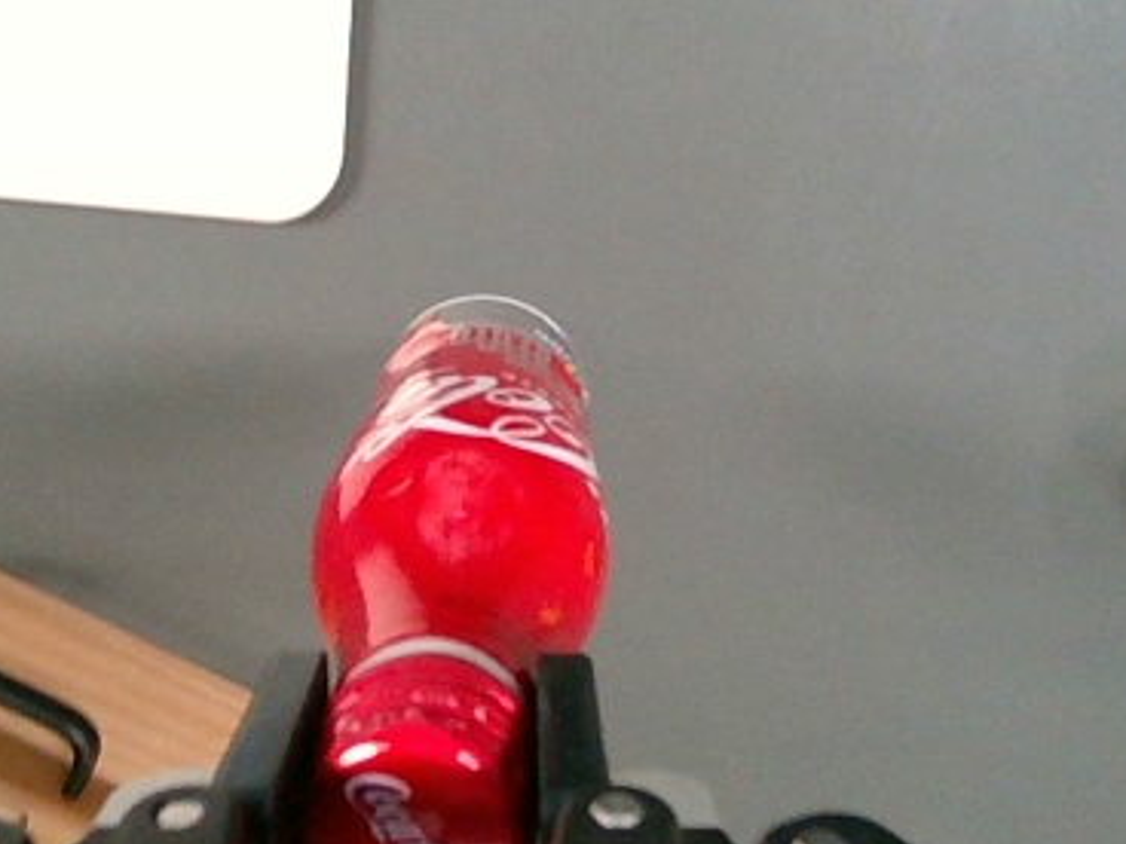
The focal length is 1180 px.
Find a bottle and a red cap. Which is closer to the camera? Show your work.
Bottle: pixel (463, 536), depth ≈ 17.7 cm
Red cap: pixel (423, 811), depth ≈ 13.1 cm
Comparison: 13.1 < 17.7
Answer: red cap
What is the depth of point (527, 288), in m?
0.565
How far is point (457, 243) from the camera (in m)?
0.563
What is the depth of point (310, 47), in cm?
54.5
